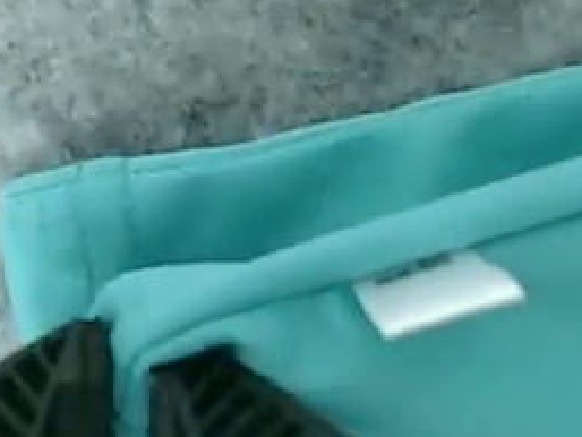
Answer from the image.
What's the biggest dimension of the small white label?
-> 0.018m
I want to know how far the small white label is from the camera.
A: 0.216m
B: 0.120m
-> B
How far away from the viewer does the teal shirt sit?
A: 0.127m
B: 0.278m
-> A
